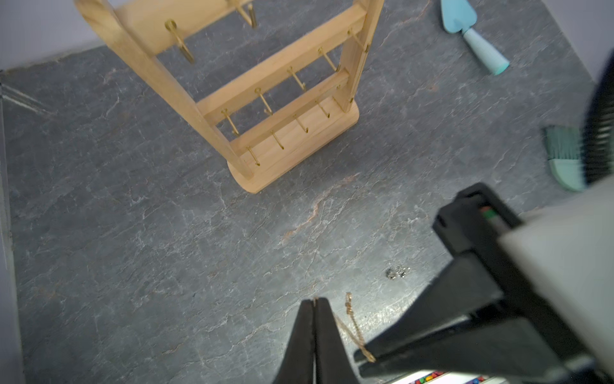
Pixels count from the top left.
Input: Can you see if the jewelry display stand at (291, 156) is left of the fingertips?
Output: Yes.
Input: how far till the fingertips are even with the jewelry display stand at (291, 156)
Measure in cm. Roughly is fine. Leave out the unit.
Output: 30
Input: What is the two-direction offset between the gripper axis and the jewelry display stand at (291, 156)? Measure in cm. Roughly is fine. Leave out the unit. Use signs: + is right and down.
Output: (-3, 4)
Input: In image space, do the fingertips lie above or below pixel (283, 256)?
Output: Below.
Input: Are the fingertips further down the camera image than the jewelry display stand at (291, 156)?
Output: Yes.
